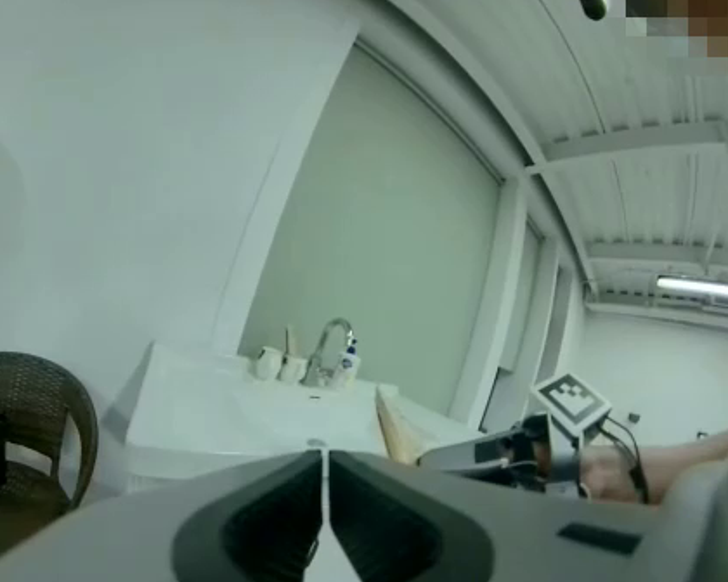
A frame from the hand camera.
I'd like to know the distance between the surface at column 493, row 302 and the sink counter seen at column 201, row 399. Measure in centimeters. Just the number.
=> 189.3
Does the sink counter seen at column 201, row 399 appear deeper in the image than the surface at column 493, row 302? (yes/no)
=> no
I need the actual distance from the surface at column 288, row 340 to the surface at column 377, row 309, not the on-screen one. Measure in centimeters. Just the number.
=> 54.3
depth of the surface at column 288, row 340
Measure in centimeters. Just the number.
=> 79.7
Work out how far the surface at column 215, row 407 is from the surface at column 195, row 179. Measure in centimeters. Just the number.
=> 64.9
